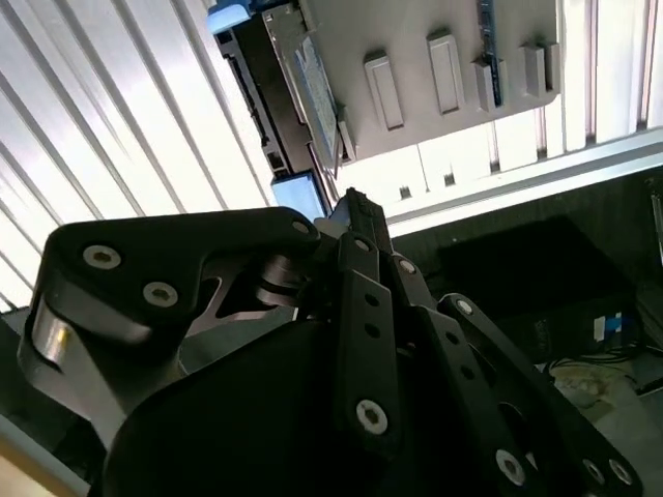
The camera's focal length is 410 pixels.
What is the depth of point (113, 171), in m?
0.358
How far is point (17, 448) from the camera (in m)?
0.616
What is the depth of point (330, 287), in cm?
10.4
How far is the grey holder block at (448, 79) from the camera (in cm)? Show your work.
Actual span ≈ 5.3 cm
Opposite edges: (440, 36), (454, 111)
Span in the image = √((454 - 440)² + (111 - 36)²) = 76 px
Distance = focal length × actual span / span in the image = 410 × 5.3 / 76 = 28.6 cm
